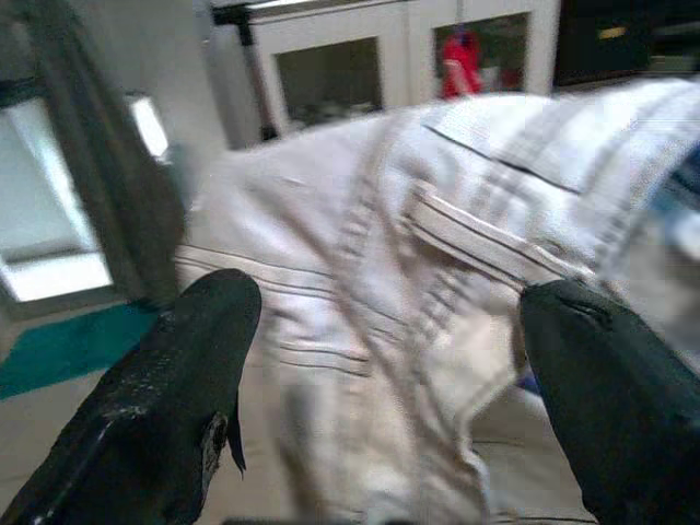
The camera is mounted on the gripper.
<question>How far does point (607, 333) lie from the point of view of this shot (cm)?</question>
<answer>7.3</answer>
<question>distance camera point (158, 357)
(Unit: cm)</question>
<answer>6.7</answer>
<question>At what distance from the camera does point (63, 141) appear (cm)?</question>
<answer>106.6</answer>
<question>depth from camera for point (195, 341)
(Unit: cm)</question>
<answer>7.0</answer>
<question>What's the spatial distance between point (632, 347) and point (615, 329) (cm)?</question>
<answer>0.4</answer>
